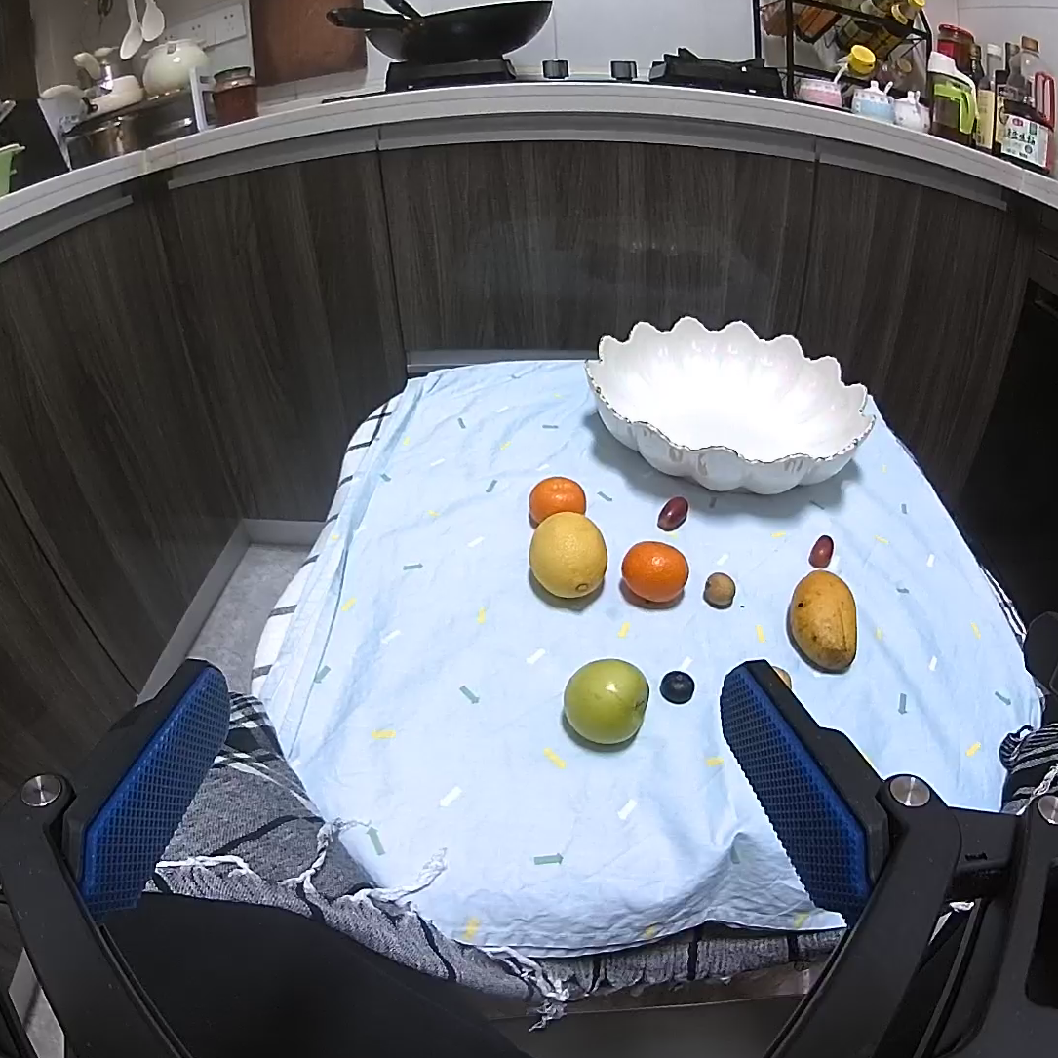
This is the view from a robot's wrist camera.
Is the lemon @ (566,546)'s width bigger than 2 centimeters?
yes

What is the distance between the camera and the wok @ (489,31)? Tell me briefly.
Depth: 74.9 centimeters.

